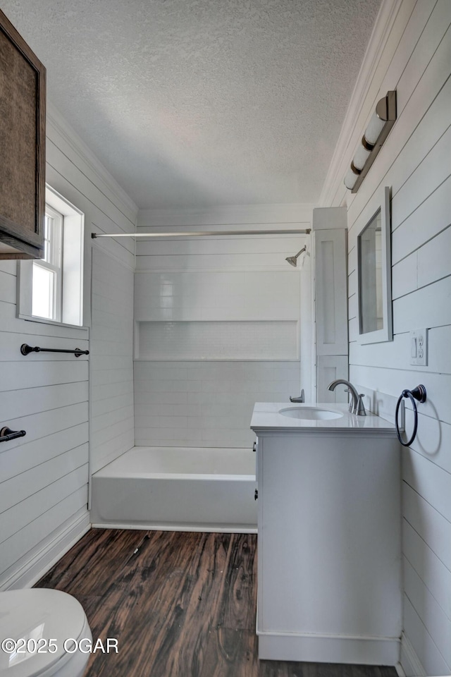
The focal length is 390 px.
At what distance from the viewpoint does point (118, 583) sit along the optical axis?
2.02m

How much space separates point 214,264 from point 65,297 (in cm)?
152

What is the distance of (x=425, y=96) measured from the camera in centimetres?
123

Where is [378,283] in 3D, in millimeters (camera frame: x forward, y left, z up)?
(1774, -699, 252)

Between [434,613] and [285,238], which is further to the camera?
[285,238]

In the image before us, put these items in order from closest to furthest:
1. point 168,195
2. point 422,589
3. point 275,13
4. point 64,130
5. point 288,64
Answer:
point 422,589
point 275,13
point 288,64
point 64,130
point 168,195

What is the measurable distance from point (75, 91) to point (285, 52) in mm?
1116

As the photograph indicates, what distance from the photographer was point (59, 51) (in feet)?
5.96

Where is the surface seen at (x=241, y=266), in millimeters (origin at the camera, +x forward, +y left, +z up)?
(3701, -151, 680)

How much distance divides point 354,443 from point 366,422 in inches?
5.8

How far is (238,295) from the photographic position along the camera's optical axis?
368 centimetres

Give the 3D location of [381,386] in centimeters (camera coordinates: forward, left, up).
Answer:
(175, -70, -22)

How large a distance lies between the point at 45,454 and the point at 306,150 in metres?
2.53

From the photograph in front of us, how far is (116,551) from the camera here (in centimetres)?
236

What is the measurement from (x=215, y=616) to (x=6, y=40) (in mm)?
2351

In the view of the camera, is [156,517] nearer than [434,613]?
No

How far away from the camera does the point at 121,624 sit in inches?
66.9

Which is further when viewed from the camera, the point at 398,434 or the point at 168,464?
the point at 168,464

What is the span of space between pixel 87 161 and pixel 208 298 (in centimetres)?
154

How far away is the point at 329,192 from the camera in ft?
10.0

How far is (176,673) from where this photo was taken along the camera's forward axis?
1430 mm

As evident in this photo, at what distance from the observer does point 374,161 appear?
1.83 m

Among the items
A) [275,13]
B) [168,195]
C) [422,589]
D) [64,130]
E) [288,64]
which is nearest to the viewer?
[422,589]
